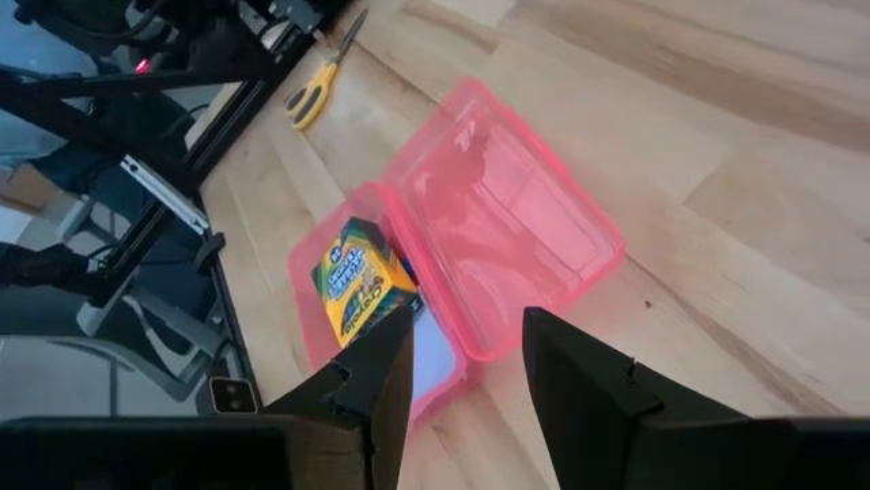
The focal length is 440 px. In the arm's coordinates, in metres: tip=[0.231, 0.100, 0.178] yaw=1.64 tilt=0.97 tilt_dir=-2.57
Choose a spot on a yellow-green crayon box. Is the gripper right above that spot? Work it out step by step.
Yellow-green crayon box: at (362, 278)
Where the gripper would land: (644, 400)
Error right in the picture ≈ -0.190 m
Error up in the picture ≈ 0.105 m
Picture right, in the arm's axes = (cos(yaw), sin(yaw)) = (cos(1.64), sin(1.64)) = (-0.069, 0.998)
Picture up, in the arm's axes = (-sin(yaw), cos(yaw)) = (-0.998, -0.069)
Move = error right × picture right + error up × picture up = -0.190 × (-0.069, 0.998) + 0.105 × (-0.998, -0.069) = (-0.092, -0.197) m
Goal = tip + move = (0.231, 0.100) + (-0.092, -0.197) = (0.139, -0.097) m
Length of the move = √((-0.092)² + (-0.197)²) = 0.217 m
Lined up (within 0.02 m)? 0.217 ≥ 0.02, so no
